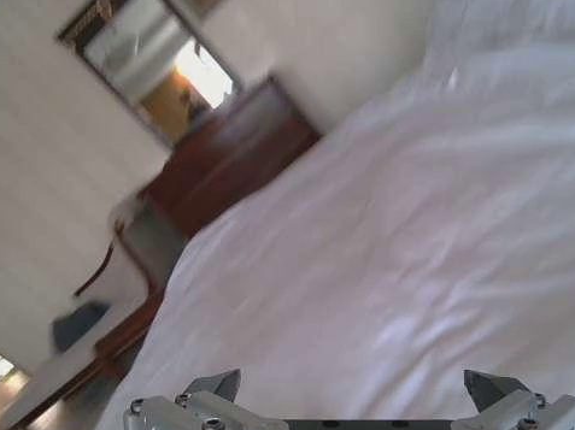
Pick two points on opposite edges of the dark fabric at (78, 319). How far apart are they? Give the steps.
True size ~ 42.2 cm
Edges: (53, 341), (99, 302)
Size in the image = sqrt((99 - 53)**2 + (341 - 302)**2) = 60 px
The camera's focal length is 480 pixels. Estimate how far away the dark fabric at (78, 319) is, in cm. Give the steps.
Distance = focal length * true size / size in the image = 480 * 42.2 / 60 = 337.6 cm
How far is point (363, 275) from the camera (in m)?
0.619
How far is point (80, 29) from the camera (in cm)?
292.1
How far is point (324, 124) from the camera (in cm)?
331.3
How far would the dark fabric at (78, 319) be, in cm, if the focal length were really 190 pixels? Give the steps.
Distance = focal length * true size / size in the image = 190 * 42.2 / 60 = 133.6 cm
